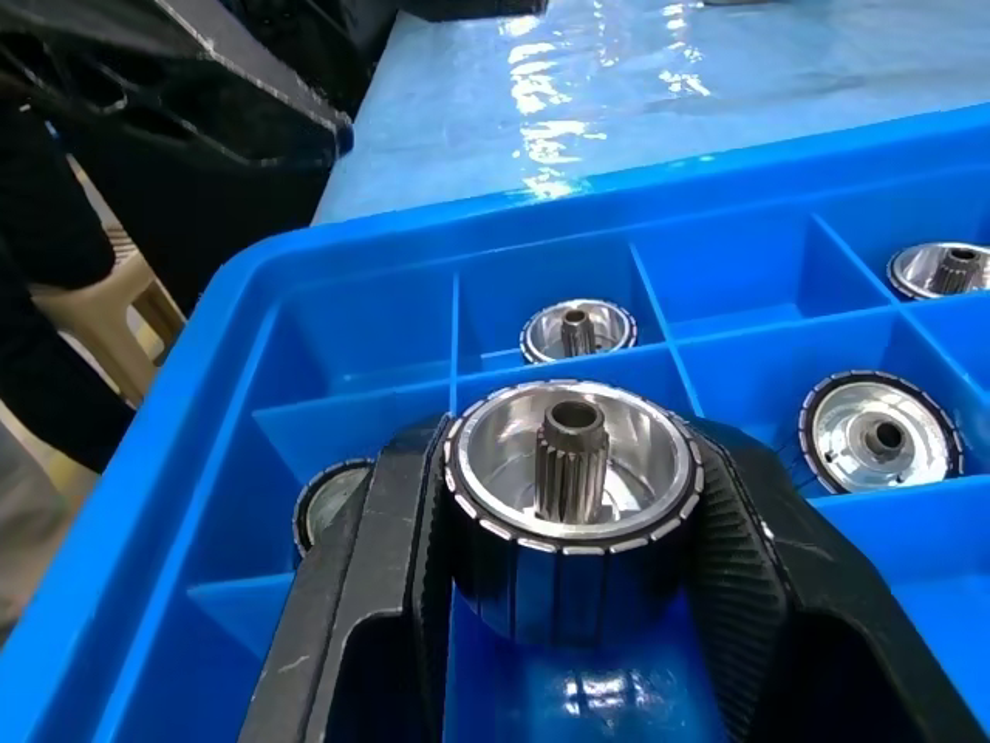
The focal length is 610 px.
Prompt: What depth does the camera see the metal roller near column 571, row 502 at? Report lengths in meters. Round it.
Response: about 0.08 meters

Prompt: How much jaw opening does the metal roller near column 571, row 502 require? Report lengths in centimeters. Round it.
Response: about 3 centimeters

